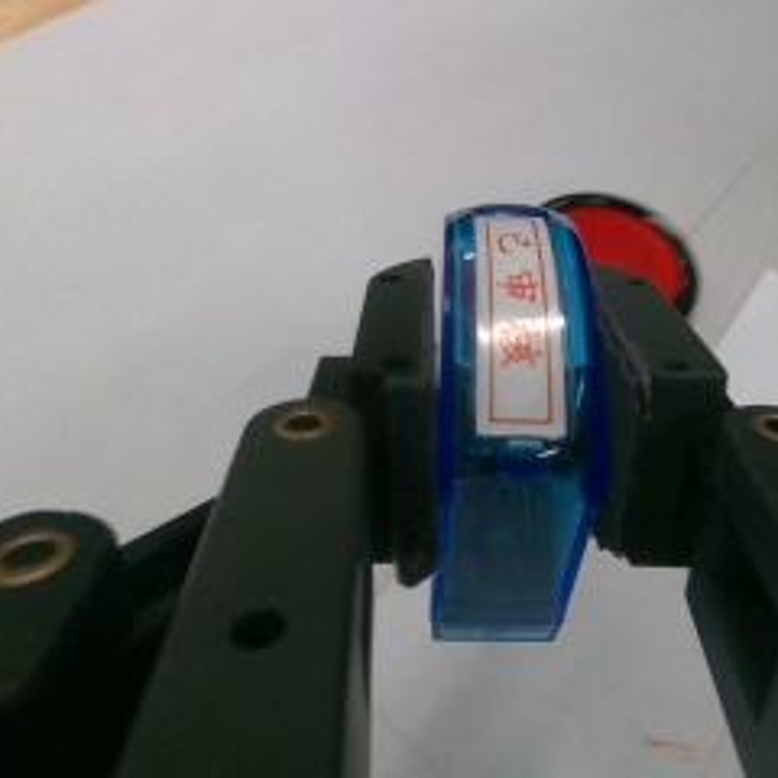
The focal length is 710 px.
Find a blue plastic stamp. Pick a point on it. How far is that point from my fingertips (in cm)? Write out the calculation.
Where the fingertips would meet: pixel (488, 358), depth: about 10.8 cm
Blue plastic stamp: pixel (520, 397), depth: about 9.6 cm
Ahead = object depth - fingertip depth = 9.6 - 10.8 = -1.2 cm
Right of the fingertips: about 0.4 cm
Down from the fingertips: about 0.6 cm
Total distance = sqrt(ahead^2 + right^2 + down^2) = sqrt((-1.2)^2 + 0.4^2 + 0.6^2) = 1.4 cm
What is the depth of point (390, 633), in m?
0.186
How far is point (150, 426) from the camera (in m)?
0.216
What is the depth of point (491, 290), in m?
0.102
